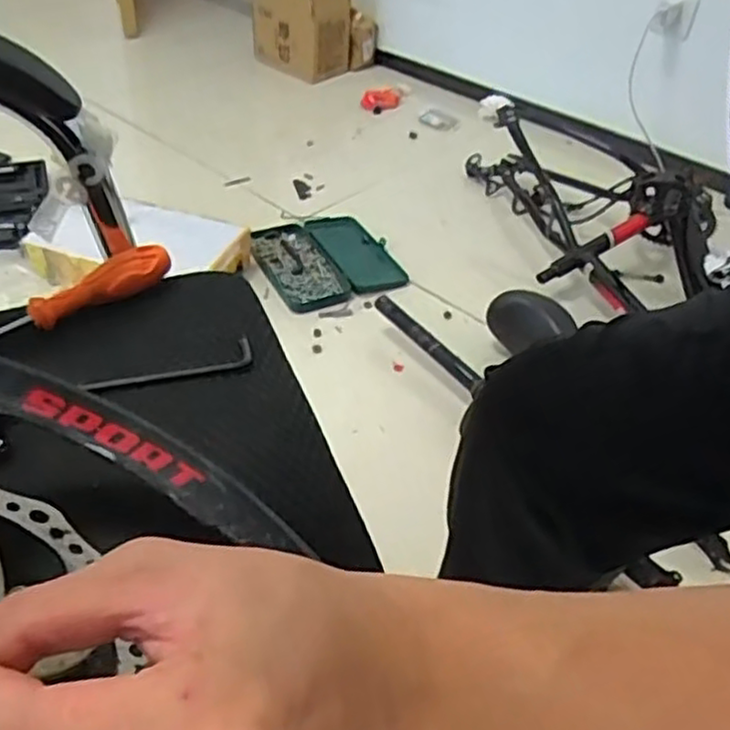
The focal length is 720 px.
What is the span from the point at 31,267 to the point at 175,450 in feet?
3.371

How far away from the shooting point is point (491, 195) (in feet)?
5.261

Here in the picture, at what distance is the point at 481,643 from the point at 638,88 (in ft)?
5.454

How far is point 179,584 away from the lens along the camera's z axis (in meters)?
0.186

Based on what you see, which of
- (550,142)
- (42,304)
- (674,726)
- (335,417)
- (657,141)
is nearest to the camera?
(674,726)

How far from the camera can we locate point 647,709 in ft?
0.675

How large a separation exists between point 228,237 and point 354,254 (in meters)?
0.248

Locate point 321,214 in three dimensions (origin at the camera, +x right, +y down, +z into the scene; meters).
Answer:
(-0.091, -0.313, 1.488)

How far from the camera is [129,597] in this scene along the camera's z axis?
18.4cm

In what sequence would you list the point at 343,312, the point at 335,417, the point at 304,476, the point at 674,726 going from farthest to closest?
1. the point at 343,312
2. the point at 335,417
3. the point at 304,476
4. the point at 674,726

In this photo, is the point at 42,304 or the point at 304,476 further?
the point at 42,304

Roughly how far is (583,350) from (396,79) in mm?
1820

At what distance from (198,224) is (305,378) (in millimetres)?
414

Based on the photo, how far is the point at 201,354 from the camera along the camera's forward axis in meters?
0.485

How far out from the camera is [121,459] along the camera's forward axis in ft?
1.219

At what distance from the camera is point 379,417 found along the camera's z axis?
44.71 inches

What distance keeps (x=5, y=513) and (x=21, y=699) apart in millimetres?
112

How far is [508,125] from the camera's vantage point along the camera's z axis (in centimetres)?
148.8

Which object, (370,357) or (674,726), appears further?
(370,357)

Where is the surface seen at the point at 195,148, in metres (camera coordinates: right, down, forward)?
(-0.403, -0.514, 1.682)

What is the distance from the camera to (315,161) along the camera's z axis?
5.473 feet

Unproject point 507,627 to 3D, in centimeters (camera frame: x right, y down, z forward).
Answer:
(4.0, 7.4, 21.1)

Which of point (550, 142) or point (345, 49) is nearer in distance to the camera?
point (550, 142)
